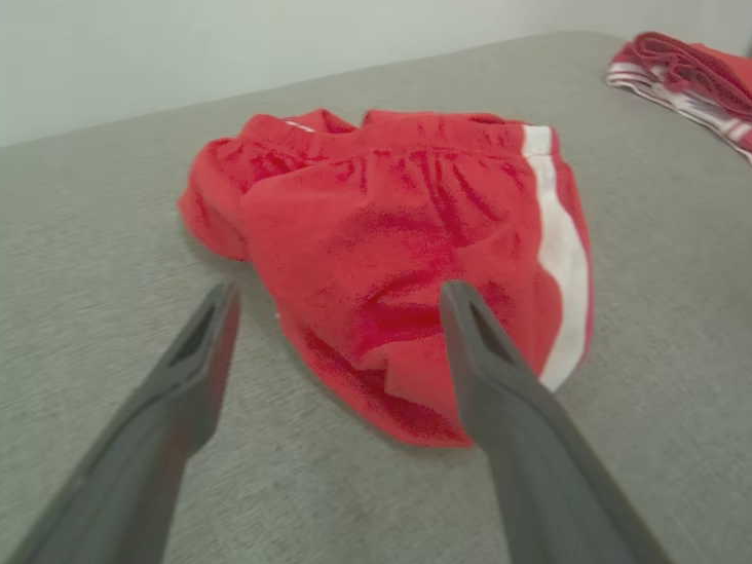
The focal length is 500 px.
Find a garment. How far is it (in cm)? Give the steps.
Position in the image: (387, 207)
Edges: (259, 276), (589, 281)
Apparent size = √((589 − 259)² + (281 − 276)²) = 330 px
Real size ≈ 13.8 cm
Distance = focal length × real size / apparent size = 500 × 13.8 / 330 = 20.9 cm
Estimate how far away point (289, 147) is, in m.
0.247
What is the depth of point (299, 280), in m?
0.200
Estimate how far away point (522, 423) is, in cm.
7.5
